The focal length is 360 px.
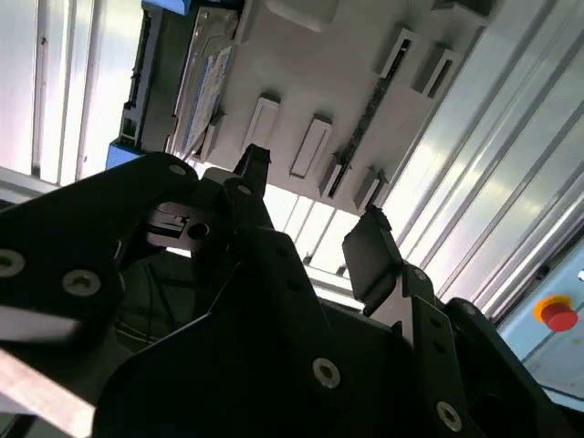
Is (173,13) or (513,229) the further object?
(513,229)

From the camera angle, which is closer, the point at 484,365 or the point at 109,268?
the point at 109,268

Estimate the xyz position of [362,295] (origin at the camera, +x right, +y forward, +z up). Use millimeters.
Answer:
(26, 132, -28)

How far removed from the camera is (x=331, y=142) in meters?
0.32

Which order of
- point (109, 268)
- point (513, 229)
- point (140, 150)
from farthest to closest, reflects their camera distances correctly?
point (513, 229)
point (140, 150)
point (109, 268)

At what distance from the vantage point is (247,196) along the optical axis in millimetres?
108

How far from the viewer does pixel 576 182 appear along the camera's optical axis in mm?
342

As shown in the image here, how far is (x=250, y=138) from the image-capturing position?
306mm

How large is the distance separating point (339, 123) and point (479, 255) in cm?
21.2

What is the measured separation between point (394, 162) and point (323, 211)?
0.08 metres

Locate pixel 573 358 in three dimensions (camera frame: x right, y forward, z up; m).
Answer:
(0.330, 0.417, -0.164)

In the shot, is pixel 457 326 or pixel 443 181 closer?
pixel 457 326

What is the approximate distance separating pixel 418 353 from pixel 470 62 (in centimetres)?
28.9

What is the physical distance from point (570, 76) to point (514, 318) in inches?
9.60

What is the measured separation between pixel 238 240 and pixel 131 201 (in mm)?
27

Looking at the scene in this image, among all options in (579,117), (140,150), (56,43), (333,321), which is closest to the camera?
(333,321)

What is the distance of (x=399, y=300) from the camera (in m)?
0.11

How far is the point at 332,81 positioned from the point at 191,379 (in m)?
0.27

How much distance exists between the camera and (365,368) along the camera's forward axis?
0.08m

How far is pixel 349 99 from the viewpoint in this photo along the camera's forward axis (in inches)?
11.78

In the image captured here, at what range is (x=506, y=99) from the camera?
0.31m

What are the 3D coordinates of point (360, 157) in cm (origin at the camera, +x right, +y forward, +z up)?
(6.3, 32.3, 5.3)

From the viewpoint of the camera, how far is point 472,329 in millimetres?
107
